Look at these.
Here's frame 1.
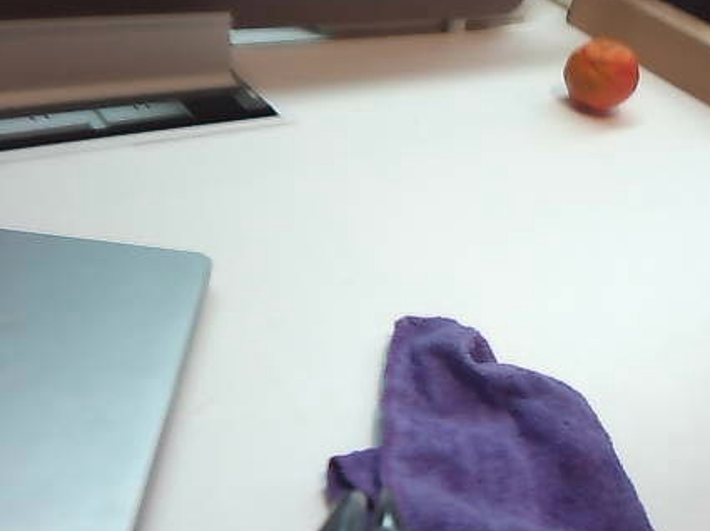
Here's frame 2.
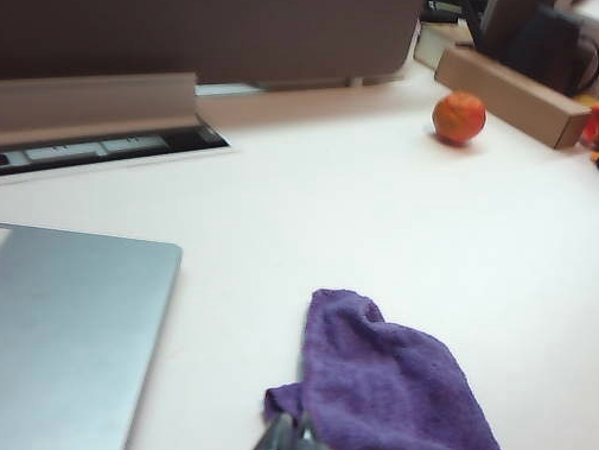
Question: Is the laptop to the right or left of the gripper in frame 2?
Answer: left

